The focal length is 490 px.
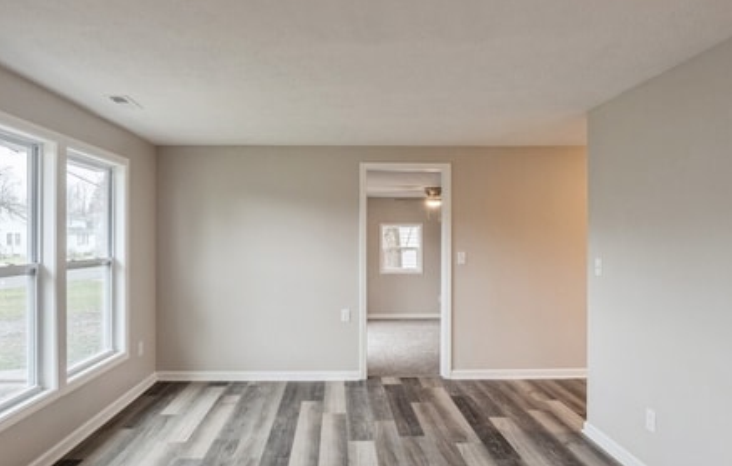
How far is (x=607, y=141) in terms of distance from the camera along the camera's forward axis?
343cm

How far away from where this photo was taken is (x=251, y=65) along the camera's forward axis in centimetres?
255

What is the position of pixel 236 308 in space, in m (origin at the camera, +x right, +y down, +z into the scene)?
(-1.30, 0.75, 4.89)

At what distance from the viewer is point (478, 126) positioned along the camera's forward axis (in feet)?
13.4

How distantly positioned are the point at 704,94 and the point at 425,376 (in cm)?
354

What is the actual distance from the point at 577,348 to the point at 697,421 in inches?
100

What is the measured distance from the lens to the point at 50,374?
9.97 feet

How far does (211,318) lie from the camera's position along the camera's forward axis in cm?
487

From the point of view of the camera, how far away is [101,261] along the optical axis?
12.6 feet

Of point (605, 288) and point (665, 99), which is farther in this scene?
point (605, 288)

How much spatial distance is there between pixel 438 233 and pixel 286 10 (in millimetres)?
7646

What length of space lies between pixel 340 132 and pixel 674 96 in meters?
2.47

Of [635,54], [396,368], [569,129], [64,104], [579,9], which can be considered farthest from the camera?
[396,368]

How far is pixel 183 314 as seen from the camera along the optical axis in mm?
4852

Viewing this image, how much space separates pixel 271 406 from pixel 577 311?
3.13m

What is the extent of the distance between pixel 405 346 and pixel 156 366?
320cm

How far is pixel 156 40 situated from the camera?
2197mm

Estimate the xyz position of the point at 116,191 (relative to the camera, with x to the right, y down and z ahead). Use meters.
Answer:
(-2.13, -0.36, 4.08)

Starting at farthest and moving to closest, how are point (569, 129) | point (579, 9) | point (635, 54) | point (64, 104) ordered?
point (569, 129) → point (64, 104) → point (635, 54) → point (579, 9)

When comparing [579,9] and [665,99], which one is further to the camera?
[665,99]

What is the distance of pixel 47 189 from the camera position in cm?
300

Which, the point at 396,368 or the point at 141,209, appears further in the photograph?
the point at 396,368

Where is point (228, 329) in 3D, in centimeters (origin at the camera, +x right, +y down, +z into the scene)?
(-138, 96, 488)
